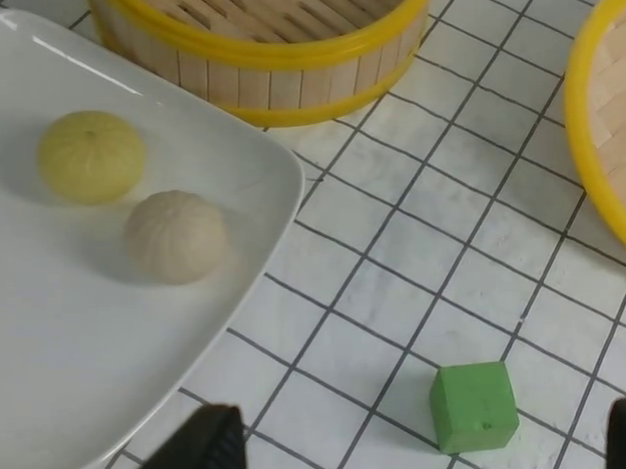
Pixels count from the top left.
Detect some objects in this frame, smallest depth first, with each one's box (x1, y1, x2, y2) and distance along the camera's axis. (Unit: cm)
- green block: [430, 362, 519, 454], 44.2 cm
- beige round object: [124, 191, 227, 284], 46.7 cm
- yellow round object: [37, 111, 145, 205], 48.7 cm

